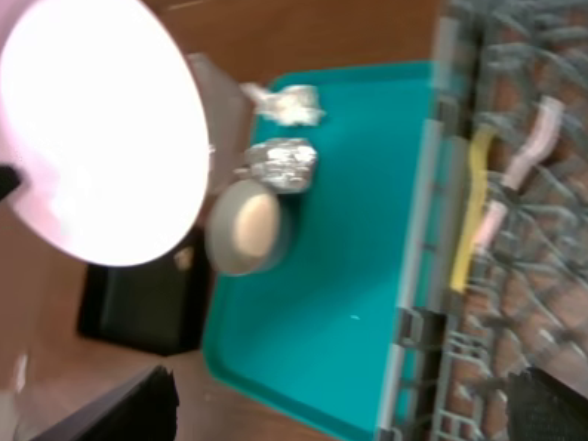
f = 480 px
**Question:** Estimate the camera's range to the surface at (176, 135). I need it in millimeters.
**Answer:** Depth: 277 millimetres.

**Question:** distance the surface at (542, 410) and the surface at (565, 355)
I need it in millimeters.
**Answer:** I'd say 362 millimetres.

**Question:** How far does the camera sit from the surface at (137, 153) in millimeters?
**Answer:** The depth is 304 millimetres.

**Question:** What is the distance between the surface at (227, 200) and the surface at (137, 153), measured point to point in millimeters?
**Answer:** Looks like 336 millimetres.

**Question:** quick q: the surface at (227, 200) under 300 millimetres from the cam?
**Answer:** no

